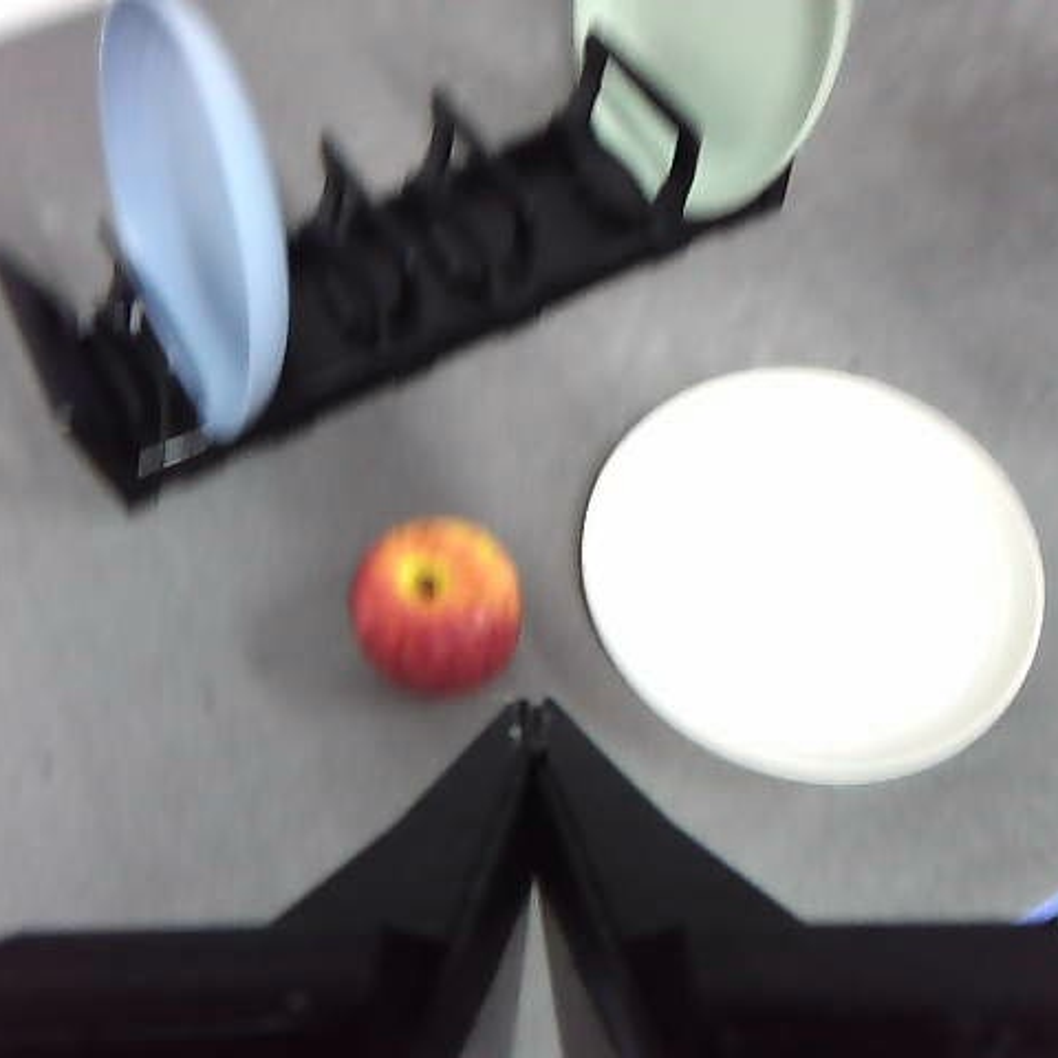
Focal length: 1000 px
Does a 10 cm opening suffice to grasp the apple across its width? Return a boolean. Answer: true
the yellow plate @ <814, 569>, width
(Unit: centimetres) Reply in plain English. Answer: 20.3 cm or so.
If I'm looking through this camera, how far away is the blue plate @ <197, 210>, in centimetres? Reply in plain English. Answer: The camera is 50.0 cm from the blue plate @ <197, 210>.
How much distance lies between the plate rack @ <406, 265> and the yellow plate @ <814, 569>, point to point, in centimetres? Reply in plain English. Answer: Around 24.5 cm, point to point.
